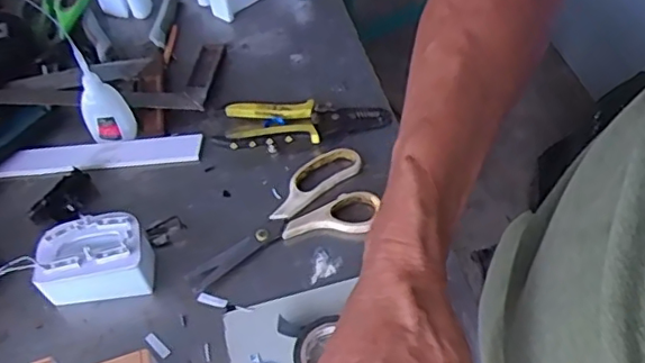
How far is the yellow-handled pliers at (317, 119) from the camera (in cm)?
63.5
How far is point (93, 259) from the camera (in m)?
0.500
